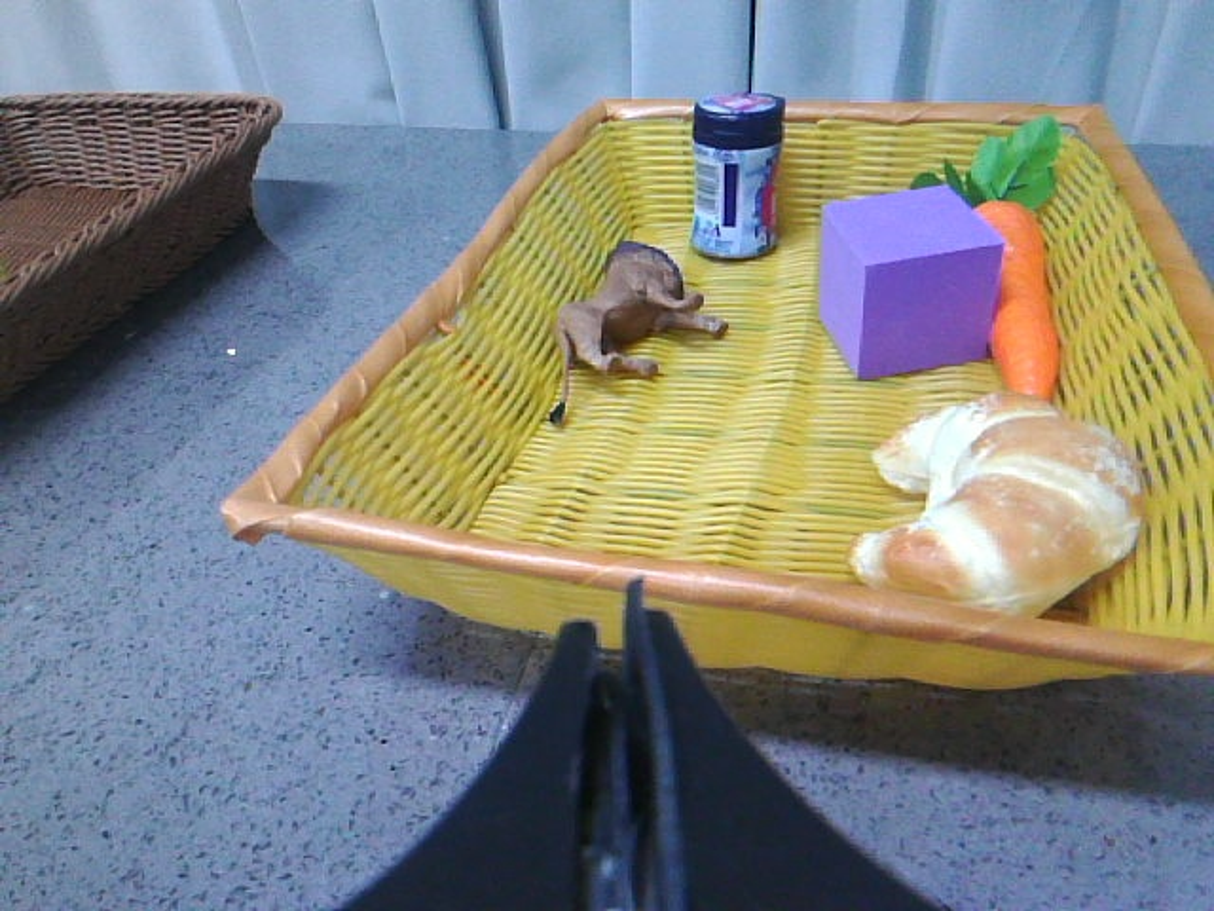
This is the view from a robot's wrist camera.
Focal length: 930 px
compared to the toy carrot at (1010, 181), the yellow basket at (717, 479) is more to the left in this shot.
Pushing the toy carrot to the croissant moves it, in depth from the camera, closer
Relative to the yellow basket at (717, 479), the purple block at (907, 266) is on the right in the image.
